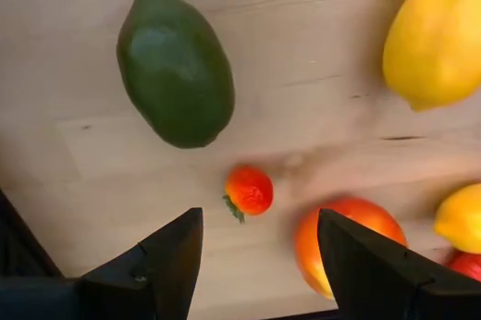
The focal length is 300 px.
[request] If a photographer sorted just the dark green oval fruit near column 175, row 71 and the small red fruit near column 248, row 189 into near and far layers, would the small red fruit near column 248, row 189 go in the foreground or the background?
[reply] The background
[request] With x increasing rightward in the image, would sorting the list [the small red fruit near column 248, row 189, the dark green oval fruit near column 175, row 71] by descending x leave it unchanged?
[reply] Yes
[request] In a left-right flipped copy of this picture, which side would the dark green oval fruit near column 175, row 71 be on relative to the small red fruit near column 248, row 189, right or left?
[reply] Right
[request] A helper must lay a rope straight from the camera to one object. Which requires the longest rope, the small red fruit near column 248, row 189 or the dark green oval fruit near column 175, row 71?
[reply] The small red fruit
